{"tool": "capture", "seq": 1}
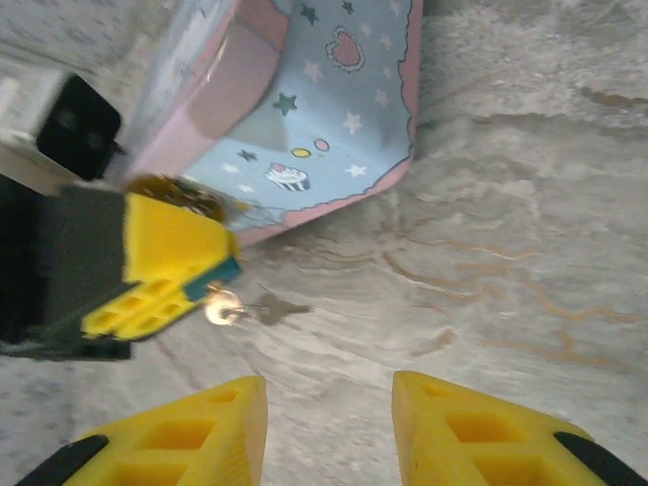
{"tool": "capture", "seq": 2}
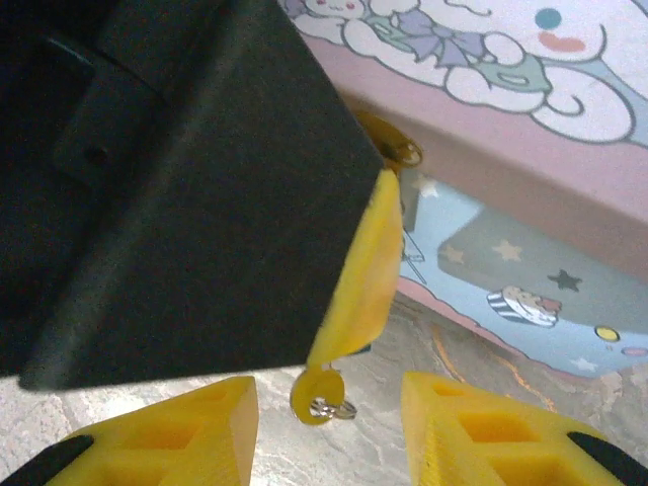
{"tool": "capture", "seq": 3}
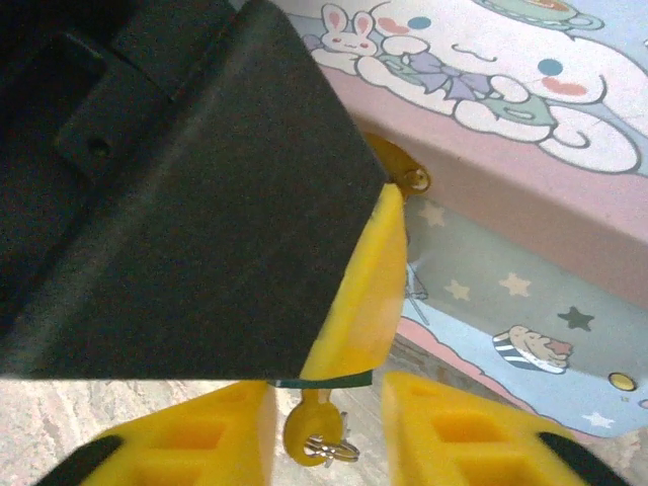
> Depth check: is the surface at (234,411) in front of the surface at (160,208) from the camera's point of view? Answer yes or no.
No
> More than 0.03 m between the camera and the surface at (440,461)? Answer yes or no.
Yes
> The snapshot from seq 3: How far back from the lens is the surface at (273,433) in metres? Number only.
0.092
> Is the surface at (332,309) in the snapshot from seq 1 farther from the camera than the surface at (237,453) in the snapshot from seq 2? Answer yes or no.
Yes
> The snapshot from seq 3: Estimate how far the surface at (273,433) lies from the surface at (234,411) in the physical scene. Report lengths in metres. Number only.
0.024
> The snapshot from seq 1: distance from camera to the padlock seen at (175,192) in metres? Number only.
0.170
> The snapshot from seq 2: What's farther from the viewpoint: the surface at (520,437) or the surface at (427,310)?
surface at (427,310)
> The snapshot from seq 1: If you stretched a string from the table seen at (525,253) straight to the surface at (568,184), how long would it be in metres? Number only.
0.028
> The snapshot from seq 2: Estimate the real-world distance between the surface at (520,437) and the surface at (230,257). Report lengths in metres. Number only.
0.059
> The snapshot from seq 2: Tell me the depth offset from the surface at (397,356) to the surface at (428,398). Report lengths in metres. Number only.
-0.094
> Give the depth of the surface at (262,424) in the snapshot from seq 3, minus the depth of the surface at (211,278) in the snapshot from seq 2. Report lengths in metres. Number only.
0.029
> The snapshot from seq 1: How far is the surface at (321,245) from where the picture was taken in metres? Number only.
0.232
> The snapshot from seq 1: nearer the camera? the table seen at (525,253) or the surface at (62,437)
table seen at (525,253)
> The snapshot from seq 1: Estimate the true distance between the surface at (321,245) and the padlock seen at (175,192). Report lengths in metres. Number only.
0.090
